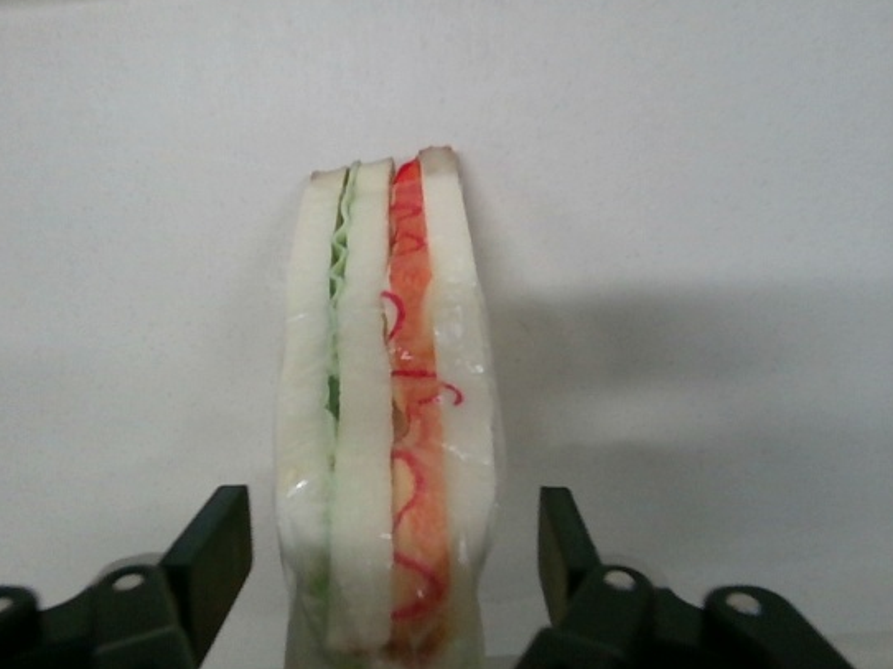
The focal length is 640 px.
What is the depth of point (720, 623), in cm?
9.8
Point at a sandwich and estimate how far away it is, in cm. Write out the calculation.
Location: (388, 394)
Edges: (275, 418), (498, 418)
Apparent size = 498 - 275 = 223 px
Physical size ≈ 5.2 cm
Depth = focal length · physical size / apparent size = 640 · 5.2 / 223 = 14.9 cm
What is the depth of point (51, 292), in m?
0.215
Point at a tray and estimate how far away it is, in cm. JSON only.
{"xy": [707, 229], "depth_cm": 20.4}
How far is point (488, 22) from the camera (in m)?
0.197
